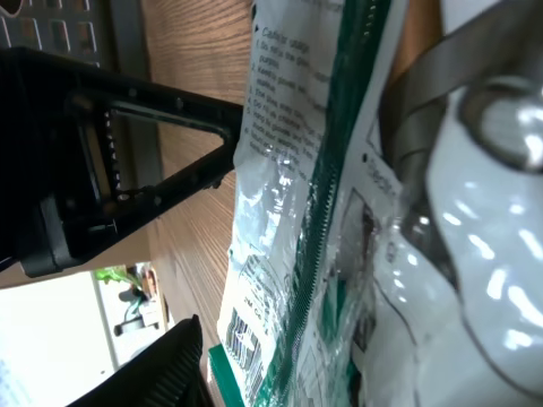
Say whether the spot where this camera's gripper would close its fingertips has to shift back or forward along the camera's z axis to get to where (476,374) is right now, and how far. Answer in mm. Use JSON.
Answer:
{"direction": "back", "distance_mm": 41}

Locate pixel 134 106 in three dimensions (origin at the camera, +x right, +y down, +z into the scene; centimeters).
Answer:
(-4.4, -3.1, 12.0)

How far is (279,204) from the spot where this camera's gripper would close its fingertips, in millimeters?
42

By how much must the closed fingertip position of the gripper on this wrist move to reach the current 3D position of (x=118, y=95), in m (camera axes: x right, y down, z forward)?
(-0.054, -0.068, 0.022)

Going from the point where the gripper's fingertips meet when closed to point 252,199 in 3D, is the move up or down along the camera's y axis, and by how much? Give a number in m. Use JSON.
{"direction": "up", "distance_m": 0.036}

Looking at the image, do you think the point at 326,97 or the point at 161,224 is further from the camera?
the point at 161,224

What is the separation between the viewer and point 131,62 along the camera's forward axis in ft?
1.275

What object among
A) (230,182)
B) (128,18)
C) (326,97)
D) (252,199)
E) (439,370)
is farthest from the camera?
(128,18)

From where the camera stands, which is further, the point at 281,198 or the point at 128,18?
the point at 128,18

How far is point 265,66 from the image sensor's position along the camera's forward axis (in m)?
0.112

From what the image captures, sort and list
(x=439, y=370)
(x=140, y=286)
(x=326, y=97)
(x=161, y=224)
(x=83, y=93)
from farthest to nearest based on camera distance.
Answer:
(x=140, y=286)
(x=161, y=224)
(x=83, y=93)
(x=326, y=97)
(x=439, y=370)

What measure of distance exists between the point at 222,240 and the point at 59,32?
275 mm

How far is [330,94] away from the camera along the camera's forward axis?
0.285 feet

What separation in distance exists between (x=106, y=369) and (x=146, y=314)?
1.968 feet

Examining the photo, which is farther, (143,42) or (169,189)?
(143,42)

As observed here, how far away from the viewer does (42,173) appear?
4.17 inches

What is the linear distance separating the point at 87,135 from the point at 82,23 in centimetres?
31.5

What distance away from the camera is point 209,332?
33.5 centimetres

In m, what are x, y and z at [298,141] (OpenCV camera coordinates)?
(0.008, -0.017, 0.104)

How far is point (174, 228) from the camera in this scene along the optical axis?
1.358 ft

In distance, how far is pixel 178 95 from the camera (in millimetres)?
126

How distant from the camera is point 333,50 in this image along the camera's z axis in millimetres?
83

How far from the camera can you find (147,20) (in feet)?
1.093

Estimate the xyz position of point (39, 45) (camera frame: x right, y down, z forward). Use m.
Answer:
(-0.214, -0.146, 0.352)

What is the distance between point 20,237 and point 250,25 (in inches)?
4.14

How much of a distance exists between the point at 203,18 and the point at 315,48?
0.418 ft
